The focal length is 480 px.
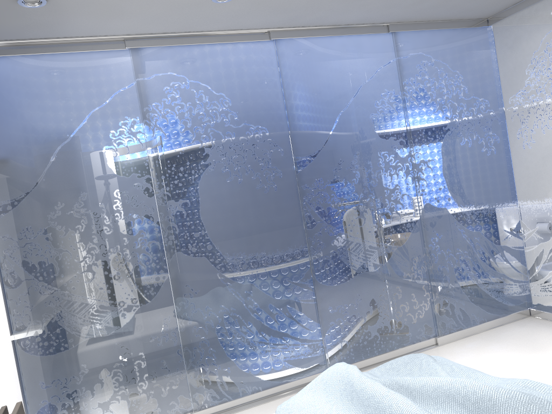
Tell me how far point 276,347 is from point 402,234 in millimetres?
1402

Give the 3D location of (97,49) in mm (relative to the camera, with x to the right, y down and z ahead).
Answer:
(-1213, -1074, 3256)

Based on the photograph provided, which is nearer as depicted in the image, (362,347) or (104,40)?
(104,40)

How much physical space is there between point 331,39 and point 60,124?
2.13 meters

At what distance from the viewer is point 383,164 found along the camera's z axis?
3.95 m

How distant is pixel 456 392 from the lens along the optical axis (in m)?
2.08

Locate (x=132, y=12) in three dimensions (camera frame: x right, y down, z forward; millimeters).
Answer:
(-867, -1180, 2895)

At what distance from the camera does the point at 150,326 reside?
3.35 meters

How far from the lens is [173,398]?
11.1ft

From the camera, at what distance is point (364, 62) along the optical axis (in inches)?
154

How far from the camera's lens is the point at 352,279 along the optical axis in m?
3.83

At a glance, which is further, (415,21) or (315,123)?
(415,21)

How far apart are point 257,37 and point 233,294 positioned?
6.36ft

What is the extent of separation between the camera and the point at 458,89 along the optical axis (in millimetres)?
4194

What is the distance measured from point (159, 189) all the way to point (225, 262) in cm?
71

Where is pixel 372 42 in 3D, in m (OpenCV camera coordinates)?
(0.80, -1.36, 3.94)

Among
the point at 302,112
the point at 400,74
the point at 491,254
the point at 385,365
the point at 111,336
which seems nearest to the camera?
the point at 385,365

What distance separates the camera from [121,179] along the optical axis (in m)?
3.30

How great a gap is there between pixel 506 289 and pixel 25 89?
13.8 ft

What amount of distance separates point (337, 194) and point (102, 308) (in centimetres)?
193

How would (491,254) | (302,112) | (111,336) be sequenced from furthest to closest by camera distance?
1. (491,254)
2. (302,112)
3. (111,336)

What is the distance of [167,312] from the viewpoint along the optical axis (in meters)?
3.39
